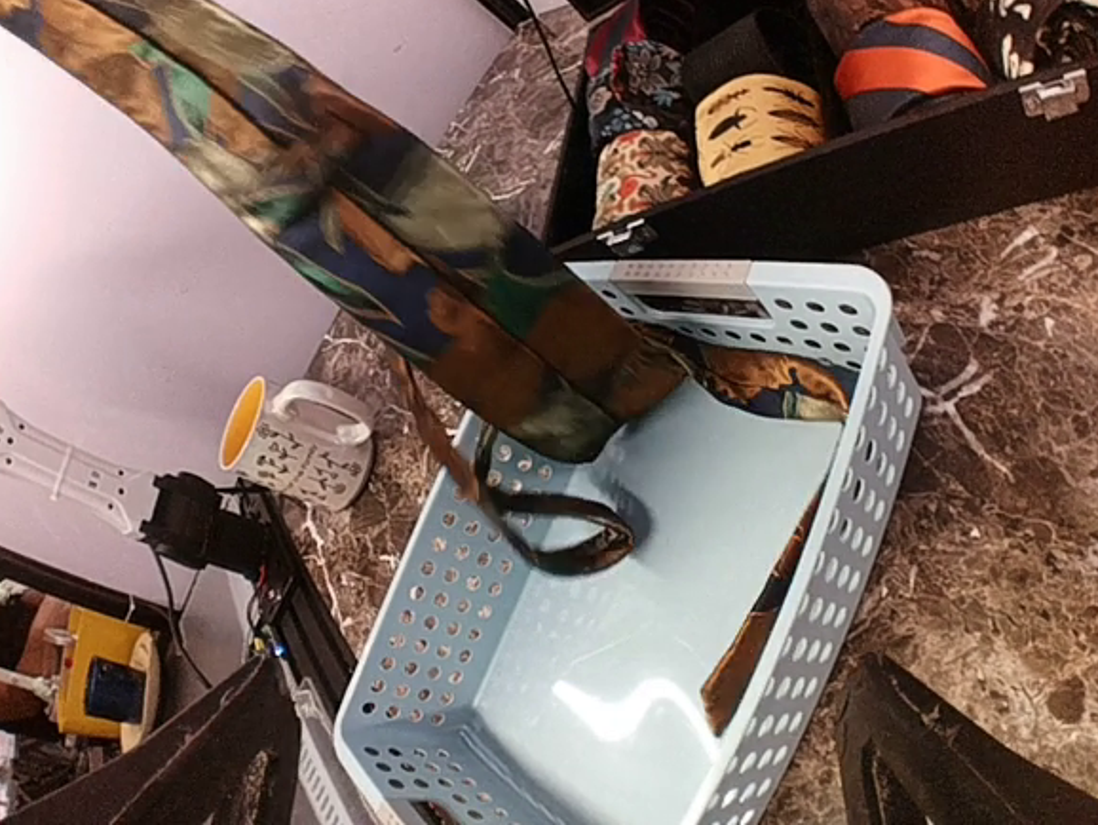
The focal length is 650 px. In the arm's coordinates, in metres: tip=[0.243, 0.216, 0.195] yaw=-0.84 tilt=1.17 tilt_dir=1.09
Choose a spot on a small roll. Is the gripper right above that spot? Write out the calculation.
Small roll: pixel (758, 120)
Going straight down, the gripper lands at: (883, 705)
Offset right in the picture ~ 0.025 m (measured parallel to the ground, though from here the point appears left of the landing spot)
Offset up in the picture ~ 0.259 m
Picture right, in the arm's axes = (cos(yaw), sin(yaw)) = (cos(-0.84), sin(-0.84)) = (0.667, -0.745)
Picture up, in the arm's axes = (-sin(yaw), cos(yaw)) = (0.745, 0.667)
Move = offset right * picture right + offset up * picture up = 0.025 * (0.667, -0.745) + 0.259 * (0.745, 0.667) = (0.210, 0.154) m
New position = tip + move = (0.243, 0.216) + (0.210, 0.154) = (0.453, 0.370) m
Length of the move = sqrt(0.210**2 + 0.154**2) = 0.260 m
Lined up (within 0.02 m)? 0.260 >= 0.02, so no
